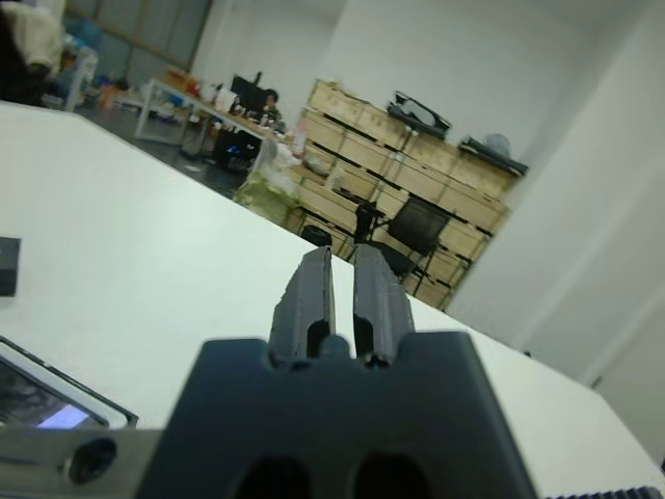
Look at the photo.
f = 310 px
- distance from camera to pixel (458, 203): 2.92 m
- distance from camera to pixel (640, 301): 2.42 m
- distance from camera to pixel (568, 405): 0.53 m
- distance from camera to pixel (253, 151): 4.27 m
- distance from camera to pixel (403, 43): 3.15 m
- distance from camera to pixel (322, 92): 3.38 m
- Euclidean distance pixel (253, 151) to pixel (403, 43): 2.29 m
